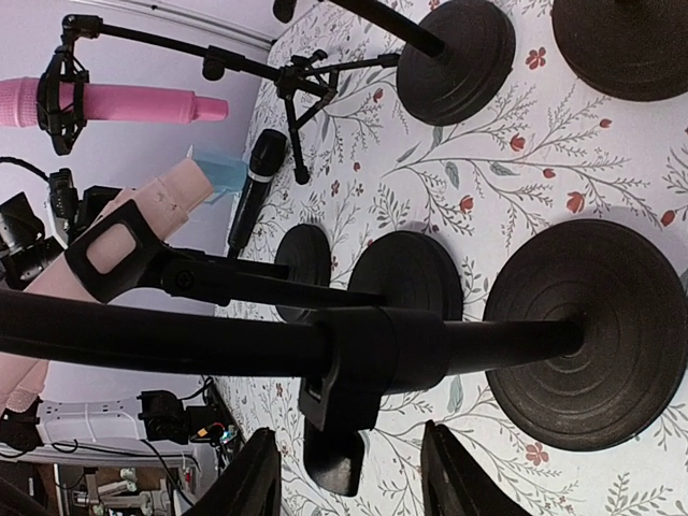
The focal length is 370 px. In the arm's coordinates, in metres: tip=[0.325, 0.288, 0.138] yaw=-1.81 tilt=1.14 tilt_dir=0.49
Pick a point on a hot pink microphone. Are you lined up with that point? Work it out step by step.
Hot pink microphone: pixel (105, 102)
Spot straight below the gripper: (542, 395)
Offset right in the image ≈ -0.186 m
Offset up in the image ≈ 0.224 m
Image right, in the arm's axes = (cos(yaw), sin(yaw)) = (cos(-1.81), sin(-1.81)) = (-0.237, -0.972)
Image up, in the arm's axes = (-sin(yaw), cos(yaw)) = (0.972, -0.237)
Move = offset right · image right + offset up · image up = -0.186 · (-0.237, -0.972) + 0.224 · (0.972, -0.237) = (0.262, 0.128) m
Goal = tip + move = (0.325, 0.288) + (0.262, 0.128) = (0.587, 0.416) m
Length of the move = √(0.262² + 0.128²) = 0.292 m
Lined up (within 0.02 m)? 0.292 ≥ 0.02, so no
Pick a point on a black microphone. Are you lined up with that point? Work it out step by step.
Black microphone: pixel (269, 155)
Spot straight below the gripper: (542, 395)
Offset right in the image ≈ -0.319 m
Offset up in the image ≈ 0.302 m
Image right, in the arm's axes = (cos(yaw), sin(yaw)) = (cos(-1.81), sin(-1.81)) = (-0.237, -0.972)
Image up, in the arm's axes = (-sin(yaw), cos(yaw)) = (0.972, -0.237)
Move = offset right · image right + offset up · image up = -0.319 · (-0.237, -0.972) + 0.302 · (0.972, -0.237) = (0.369, 0.238) m
Goal = tip + move = (0.325, 0.288) + (0.369, 0.238) = (0.694, 0.526) m
Length of the move = √(0.369² + 0.238²) = 0.439 m
Lined up (within 0.02 m)? 0.439 ≥ 0.02, so no
